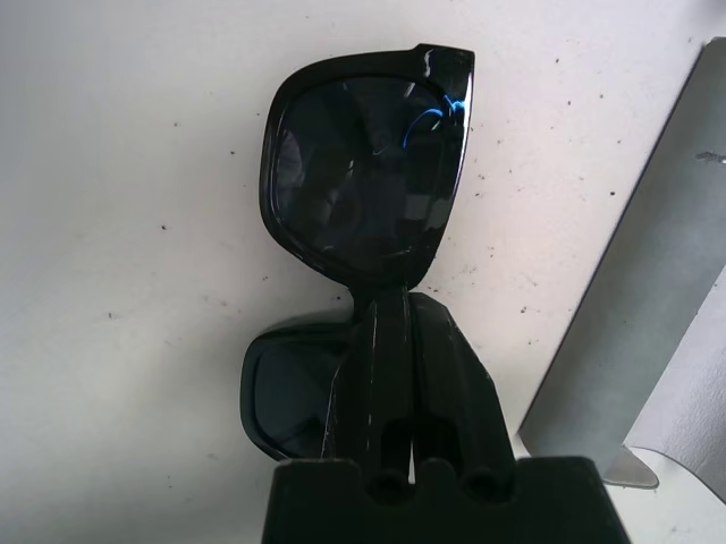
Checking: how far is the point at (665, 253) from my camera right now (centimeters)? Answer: 14.2 cm
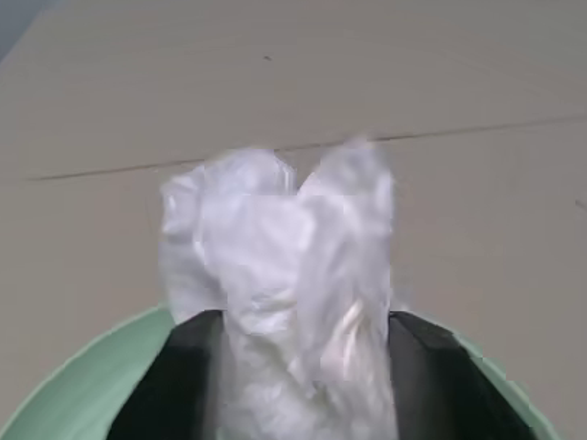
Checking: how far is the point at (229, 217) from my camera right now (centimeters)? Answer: 11.6 cm
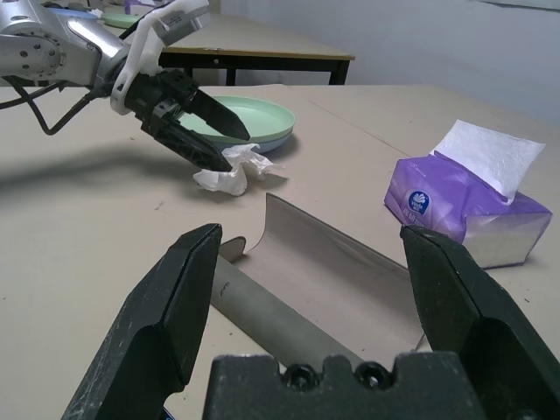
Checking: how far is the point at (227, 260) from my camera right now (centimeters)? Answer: 27.3 cm
